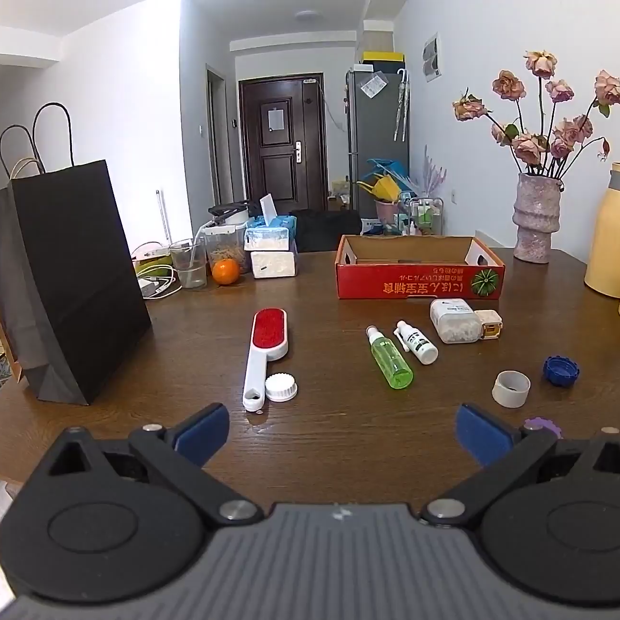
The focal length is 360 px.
Query: Tell me: the black paper bag at pixel (64, 291) or the small cream box at pixel (489, 325), which is nearer the camera?
Result: black paper bag
Query: The blue cap at pixel (561, 370) or the white jar at pixel (455, 320), farther from camera?
Result: white jar
Query: What is the distance between the camera and the small white bottle at pixel (417, 343) (mm)? Digits only.
Result: 493
Query: what depth is the white cap at pixel (281, 386) at
[mm] Digits only.
Result: 431
Query: Order the open red cardboard box at pixel (419, 281) and the green bottle at pixel (390, 362) by distance to the camera: which is closest?
Result: green bottle
